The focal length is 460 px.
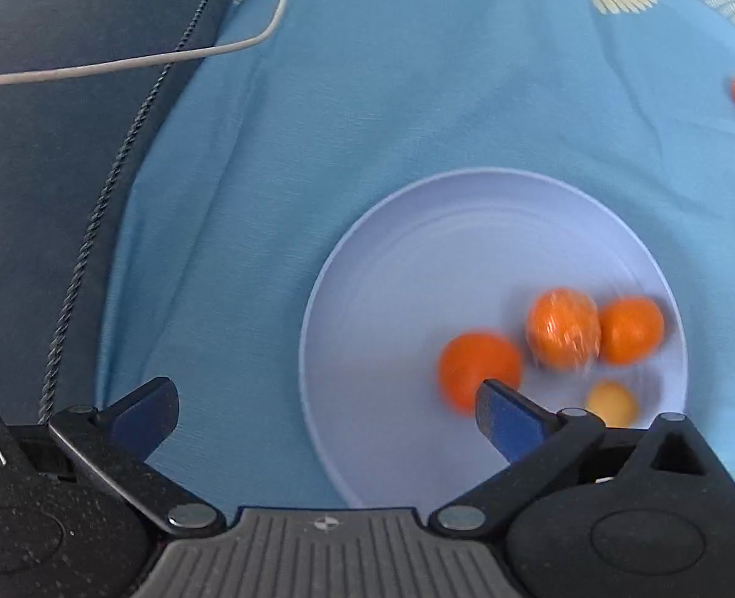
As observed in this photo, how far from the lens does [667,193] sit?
25.7cm

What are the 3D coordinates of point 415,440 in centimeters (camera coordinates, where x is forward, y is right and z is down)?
(21.3, 2.4, 6.8)

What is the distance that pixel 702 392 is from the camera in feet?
0.696

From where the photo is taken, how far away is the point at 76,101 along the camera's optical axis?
0.631 feet

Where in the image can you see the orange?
(478, 369)

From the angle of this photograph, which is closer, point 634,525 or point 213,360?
point 634,525

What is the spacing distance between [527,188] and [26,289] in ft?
0.878

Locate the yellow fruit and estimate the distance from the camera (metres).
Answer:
[612,403], 0.200 metres

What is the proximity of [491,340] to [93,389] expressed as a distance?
21.6 centimetres

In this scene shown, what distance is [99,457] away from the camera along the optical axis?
0.071 meters

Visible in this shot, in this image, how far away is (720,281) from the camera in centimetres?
23.4

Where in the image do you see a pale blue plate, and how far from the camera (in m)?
(343, 304), 0.224 m

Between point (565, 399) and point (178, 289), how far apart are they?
8.69 inches

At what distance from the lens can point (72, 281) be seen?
0.212 m

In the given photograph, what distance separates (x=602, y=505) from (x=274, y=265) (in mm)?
217

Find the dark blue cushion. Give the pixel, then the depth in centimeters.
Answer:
(5,230), 16.1 centimeters

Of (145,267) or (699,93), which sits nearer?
(145,267)

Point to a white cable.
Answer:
(127,64)

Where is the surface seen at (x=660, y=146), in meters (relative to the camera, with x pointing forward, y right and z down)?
(0.269, 0.215, -0.105)

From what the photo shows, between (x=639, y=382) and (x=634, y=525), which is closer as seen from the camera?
(x=634, y=525)

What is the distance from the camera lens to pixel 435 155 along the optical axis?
269 mm

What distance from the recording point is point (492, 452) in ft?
0.687
